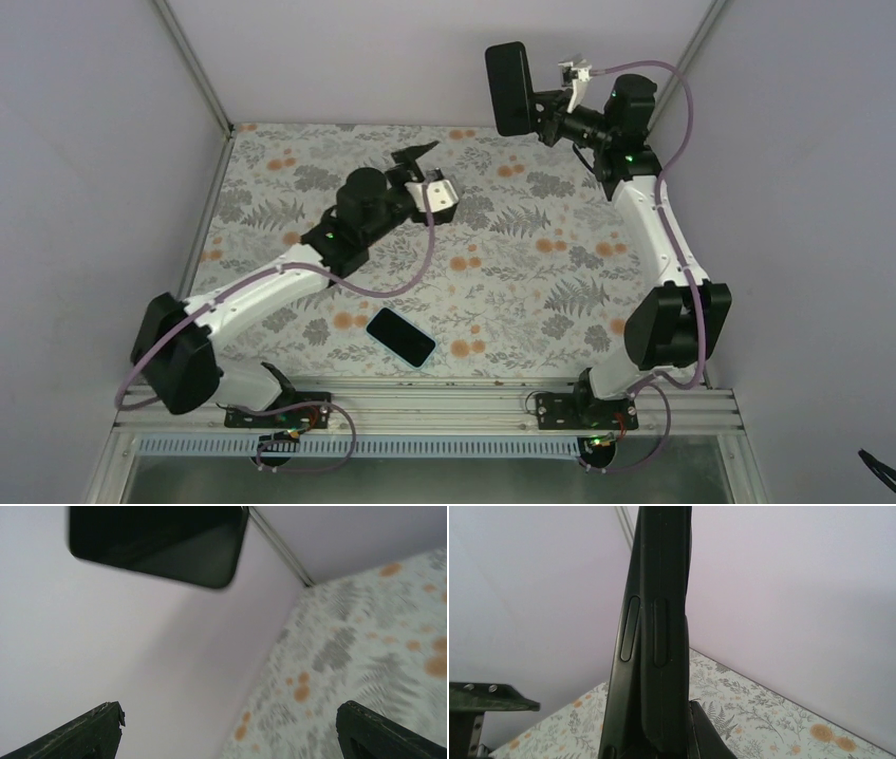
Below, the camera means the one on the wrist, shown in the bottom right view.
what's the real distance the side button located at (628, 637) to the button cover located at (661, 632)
Roughly 13 millimeters in a straight line.
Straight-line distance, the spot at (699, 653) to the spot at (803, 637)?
Straight line: 416 millimeters.
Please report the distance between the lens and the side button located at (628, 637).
About 64 millimeters from the camera.
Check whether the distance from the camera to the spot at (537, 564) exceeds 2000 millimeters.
No
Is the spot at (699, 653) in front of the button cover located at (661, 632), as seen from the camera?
No
